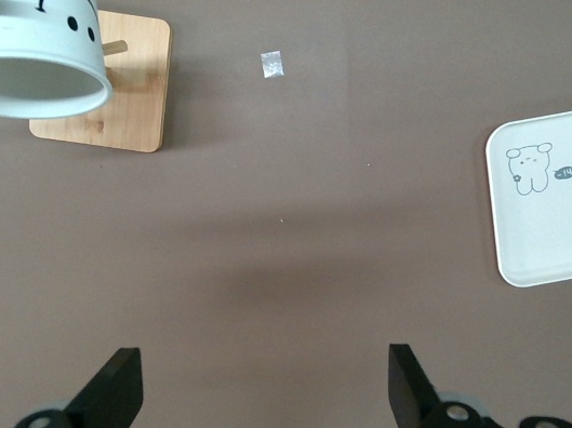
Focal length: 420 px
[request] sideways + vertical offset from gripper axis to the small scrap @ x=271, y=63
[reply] left 1.8 cm, then up 19.5 cm
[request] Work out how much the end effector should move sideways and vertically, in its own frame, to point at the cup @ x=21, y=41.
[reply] left 13.8 cm, then up 14.1 cm
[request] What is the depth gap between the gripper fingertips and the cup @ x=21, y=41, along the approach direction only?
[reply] 7.3 cm
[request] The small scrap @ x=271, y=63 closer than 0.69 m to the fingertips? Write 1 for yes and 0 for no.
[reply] 1
